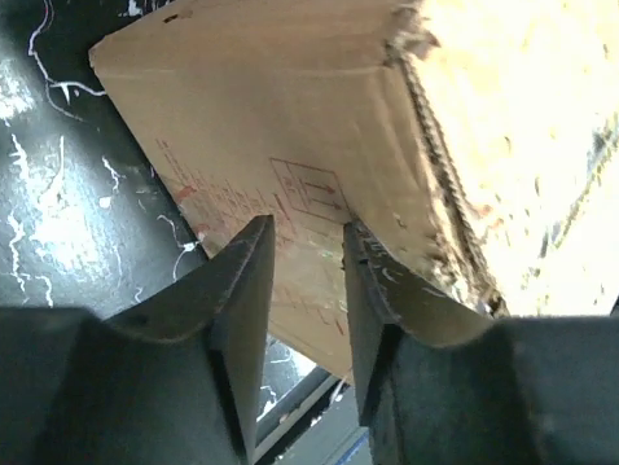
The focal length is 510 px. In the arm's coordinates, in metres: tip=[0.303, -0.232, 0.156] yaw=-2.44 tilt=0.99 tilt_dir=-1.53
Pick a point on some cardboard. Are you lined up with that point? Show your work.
Cardboard: at (500, 112)
Going straight down, the gripper lands at: (113, 168)
Error right in the image ~ 0.030 m
Error up in the image ~ 0.035 m
Image right, in the arm's axes = (cos(yaw), sin(yaw)) = (cos(-2.44), sin(-2.44)) = (-0.764, -0.645)
Image up, in the arm's axes = (-sin(yaw), cos(yaw)) = (0.645, -0.764)
Move = error right * image right + error up * image up = 0.030 * (-0.764, -0.645) + 0.035 * (0.645, -0.764) = (0.000, -0.046) m
Target = tip + move = (0.303, -0.232) + (0.000, -0.046) = (0.303, -0.278) m
Length of the move = sqrt(0.000**2 + (-0.046)**2) = 0.046 m
Lined up (within 0.02 m)? 0.046 >= 0.02, so no
